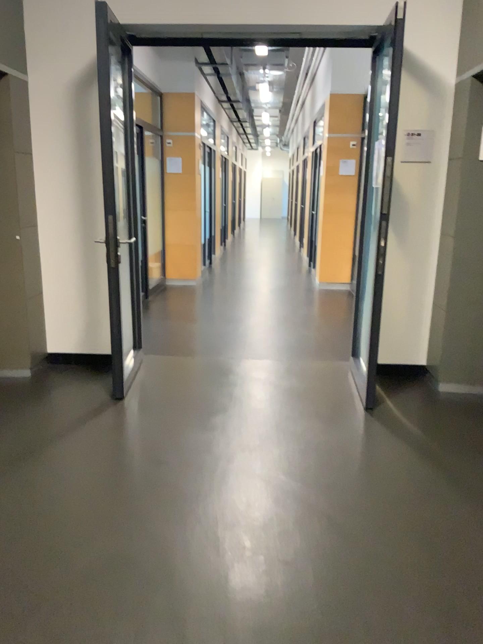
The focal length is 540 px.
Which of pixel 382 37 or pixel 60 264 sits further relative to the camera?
pixel 60 264

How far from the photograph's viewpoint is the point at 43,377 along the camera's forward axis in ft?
13.1

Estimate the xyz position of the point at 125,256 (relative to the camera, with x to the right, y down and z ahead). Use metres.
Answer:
(-0.89, -0.49, 4.12)

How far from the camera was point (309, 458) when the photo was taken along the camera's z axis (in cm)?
288

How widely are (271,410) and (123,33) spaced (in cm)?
285

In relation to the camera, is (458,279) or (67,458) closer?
(67,458)

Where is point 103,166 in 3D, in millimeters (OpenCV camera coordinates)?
(-1006, -1112, 3898)

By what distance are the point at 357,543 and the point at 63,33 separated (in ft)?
12.1

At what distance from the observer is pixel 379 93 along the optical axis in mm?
3721

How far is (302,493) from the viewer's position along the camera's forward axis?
2549mm

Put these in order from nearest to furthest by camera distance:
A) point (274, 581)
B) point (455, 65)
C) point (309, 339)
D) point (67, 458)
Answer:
point (274, 581)
point (67, 458)
point (455, 65)
point (309, 339)

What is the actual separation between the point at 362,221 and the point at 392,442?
1.77 meters

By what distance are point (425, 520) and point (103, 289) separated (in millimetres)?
2788

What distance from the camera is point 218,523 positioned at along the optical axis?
2.31 metres

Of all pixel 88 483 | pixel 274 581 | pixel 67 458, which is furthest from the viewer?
pixel 67 458

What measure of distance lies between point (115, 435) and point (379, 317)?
1934 millimetres

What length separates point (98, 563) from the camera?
2.05 metres

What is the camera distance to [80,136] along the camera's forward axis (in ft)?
12.7

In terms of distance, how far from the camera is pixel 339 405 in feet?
11.8

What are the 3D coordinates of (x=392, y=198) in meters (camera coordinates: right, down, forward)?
(1.09, -0.88, 3.91)

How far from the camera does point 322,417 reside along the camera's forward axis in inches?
134

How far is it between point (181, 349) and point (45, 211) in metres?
1.55

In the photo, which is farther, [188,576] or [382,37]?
[382,37]
